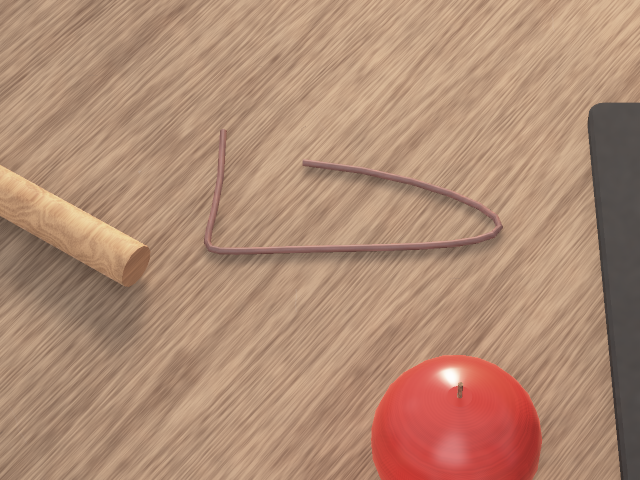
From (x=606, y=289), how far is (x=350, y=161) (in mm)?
170

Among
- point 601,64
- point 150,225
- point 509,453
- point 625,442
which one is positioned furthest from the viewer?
point 601,64

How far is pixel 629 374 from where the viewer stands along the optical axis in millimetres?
956

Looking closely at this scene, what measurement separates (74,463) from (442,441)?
199 millimetres

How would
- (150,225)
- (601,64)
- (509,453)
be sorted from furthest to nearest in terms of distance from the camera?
(601,64)
(150,225)
(509,453)

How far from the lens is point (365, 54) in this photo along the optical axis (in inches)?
44.05

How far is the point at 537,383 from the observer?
0.97 meters

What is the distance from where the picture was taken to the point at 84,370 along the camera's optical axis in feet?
3.21

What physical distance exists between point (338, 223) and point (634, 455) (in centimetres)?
21.8

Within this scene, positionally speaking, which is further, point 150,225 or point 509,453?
point 150,225

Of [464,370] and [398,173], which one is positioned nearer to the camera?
[464,370]

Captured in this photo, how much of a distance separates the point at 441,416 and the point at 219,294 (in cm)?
18.7

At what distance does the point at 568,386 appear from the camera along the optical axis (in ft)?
3.17

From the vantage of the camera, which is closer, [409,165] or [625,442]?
[625,442]

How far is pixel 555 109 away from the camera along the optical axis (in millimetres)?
1089

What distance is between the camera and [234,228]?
103.6 centimetres

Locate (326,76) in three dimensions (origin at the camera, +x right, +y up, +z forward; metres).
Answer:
(0.004, 0.098, 1.108)

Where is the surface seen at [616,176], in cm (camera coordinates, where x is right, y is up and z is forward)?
(16.7, 3.6, 104.0)

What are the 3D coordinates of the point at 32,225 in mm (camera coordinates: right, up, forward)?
(-158, 8, 1017)

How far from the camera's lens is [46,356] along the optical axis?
3.227 ft

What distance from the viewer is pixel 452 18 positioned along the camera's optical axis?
3.730 ft

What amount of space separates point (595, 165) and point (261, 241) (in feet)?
0.64

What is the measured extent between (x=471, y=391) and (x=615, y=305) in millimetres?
144
